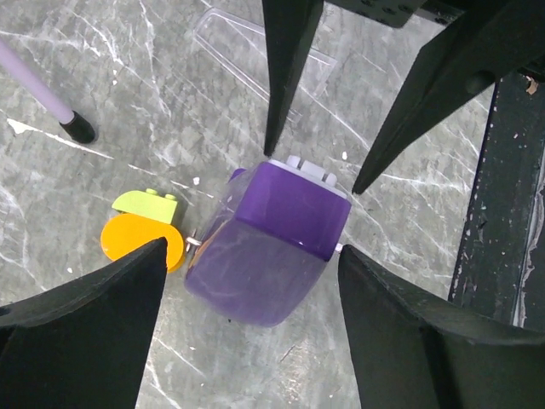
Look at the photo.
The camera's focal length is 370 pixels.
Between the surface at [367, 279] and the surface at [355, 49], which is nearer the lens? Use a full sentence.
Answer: The surface at [355, 49] and the surface at [367, 279] differ in depth, and the closer of them is the surface at [367, 279].
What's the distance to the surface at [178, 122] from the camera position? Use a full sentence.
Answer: The image puts the surface at [178, 122] at a depth of 34 cm.
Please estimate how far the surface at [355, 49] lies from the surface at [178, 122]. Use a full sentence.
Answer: distance from the surface at [355, 49] to the surface at [178, 122] is roughly 20 cm
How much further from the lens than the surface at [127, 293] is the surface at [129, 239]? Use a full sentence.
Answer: The surface at [129, 239] sits deeper in the scene than the surface at [127, 293], by 18 cm.
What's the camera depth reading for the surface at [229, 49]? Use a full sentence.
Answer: The camera is separated from the surface at [229, 49] by 36 cm.
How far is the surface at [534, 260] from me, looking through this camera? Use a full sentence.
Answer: The range from the camera to the surface at [534, 260] is 36 cm.
